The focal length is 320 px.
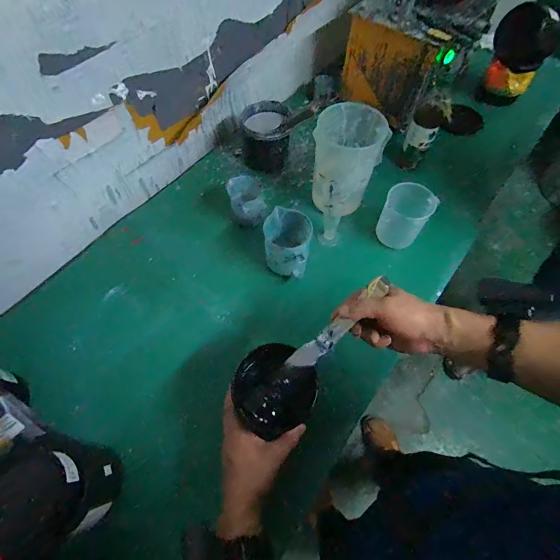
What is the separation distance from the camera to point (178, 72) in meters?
0.688

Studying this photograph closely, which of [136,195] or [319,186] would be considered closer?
[319,186]

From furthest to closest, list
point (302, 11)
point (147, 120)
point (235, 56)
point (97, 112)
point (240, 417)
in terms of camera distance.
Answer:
point (302, 11), point (235, 56), point (147, 120), point (97, 112), point (240, 417)

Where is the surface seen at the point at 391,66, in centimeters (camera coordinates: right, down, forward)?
(28.0, -53.7, 81.6)

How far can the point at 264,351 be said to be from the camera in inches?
19.30

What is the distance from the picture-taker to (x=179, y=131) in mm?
772

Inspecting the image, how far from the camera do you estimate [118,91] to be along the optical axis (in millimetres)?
613

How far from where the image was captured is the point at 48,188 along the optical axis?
2.043 ft

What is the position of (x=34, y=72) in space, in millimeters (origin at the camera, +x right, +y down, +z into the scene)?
(-379, -321, 500)

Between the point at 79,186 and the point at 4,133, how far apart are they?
15.6 cm

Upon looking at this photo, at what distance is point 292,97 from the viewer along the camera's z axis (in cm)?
98.7

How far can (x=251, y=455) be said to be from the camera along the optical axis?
0.442 m

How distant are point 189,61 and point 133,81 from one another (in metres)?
0.137

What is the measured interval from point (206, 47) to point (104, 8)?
0.227m

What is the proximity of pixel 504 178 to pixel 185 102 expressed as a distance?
2.712 feet

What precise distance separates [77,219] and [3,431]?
0.424m

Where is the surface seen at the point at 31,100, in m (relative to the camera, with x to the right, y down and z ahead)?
(-0.396, -0.286, 0.517)

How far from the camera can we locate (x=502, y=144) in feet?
2.845

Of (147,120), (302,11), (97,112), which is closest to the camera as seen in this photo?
(97,112)

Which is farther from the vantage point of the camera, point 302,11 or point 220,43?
point 302,11

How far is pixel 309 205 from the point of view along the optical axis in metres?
0.786

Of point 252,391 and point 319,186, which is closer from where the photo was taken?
point 252,391

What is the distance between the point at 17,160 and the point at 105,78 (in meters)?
0.209
